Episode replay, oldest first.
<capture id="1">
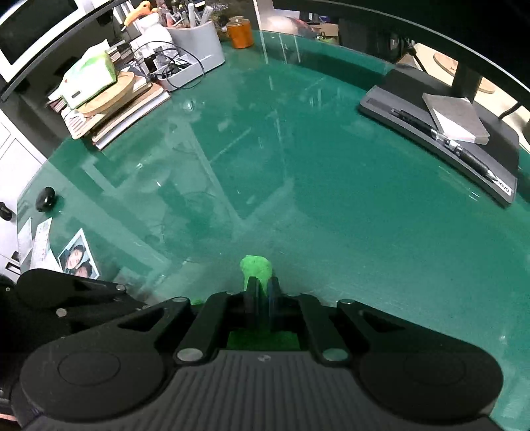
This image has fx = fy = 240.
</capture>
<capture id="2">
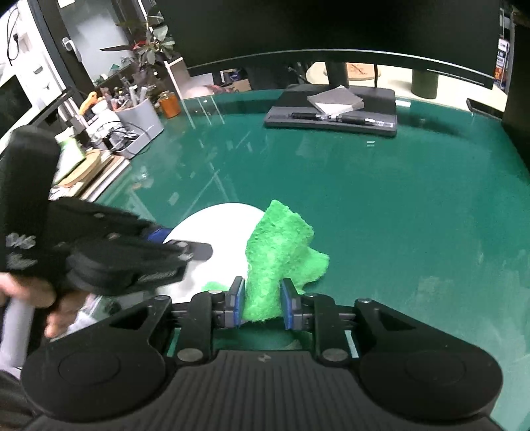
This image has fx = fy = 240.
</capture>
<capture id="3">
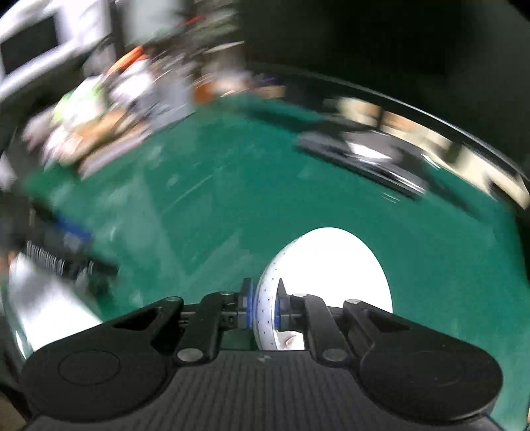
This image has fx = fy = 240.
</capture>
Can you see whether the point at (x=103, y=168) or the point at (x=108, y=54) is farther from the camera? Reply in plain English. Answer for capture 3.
Depth comparison of the point at (x=103, y=168) and the point at (x=108, y=54): the farther is the point at (x=108, y=54).
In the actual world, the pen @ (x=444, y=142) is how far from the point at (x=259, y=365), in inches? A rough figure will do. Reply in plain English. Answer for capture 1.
The estimated distance from the point at (x=259, y=365) to the pen @ (x=444, y=142) is 11 inches.
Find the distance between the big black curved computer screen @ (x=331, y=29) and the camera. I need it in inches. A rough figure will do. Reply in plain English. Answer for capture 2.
From the lens, the big black curved computer screen @ (x=331, y=29) is about 10 inches away.
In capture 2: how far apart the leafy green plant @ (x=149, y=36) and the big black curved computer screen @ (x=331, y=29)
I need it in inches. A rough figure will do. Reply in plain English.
The Euclidean distance from the leafy green plant @ (x=149, y=36) to the big black curved computer screen @ (x=331, y=29) measures 21 inches.
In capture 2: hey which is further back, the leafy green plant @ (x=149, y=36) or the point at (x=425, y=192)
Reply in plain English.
When the leafy green plant @ (x=149, y=36) and the point at (x=425, y=192) are compared by camera distance, the farther is the leafy green plant @ (x=149, y=36).
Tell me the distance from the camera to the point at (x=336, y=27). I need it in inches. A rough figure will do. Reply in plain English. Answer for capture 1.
The photo places the point at (x=336, y=27) at a depth of 50 inches.
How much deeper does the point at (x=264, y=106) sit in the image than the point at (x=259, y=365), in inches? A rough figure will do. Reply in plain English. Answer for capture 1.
The depth gap between the point at (x=259, y=365) and the farther point at (x=264, y=106) is 10 inches.
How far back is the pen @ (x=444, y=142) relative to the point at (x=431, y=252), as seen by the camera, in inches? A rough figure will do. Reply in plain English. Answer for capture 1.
Relative to the point at (x=431, y=252), the pen @ (x=444, y=142) is further back by 1 inch.
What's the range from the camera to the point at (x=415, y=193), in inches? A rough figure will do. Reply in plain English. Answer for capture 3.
The distance between the lens and the point at (x=415, y=193) is 13 inches.
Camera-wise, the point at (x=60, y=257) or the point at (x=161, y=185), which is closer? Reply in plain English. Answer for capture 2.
Out of the point at (x=60, y=257) and the point at (x=161, y=185), closest to the camera is the point at (x=60, y=257).
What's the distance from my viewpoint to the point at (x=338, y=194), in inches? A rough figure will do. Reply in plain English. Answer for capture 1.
In camera coordinates, the point at (x=338, y=194) has a depth of 9 inches.
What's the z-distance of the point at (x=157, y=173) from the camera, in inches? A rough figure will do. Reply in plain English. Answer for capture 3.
Measured from the camera, the point at (x=157, y=173) is 15 inches away.
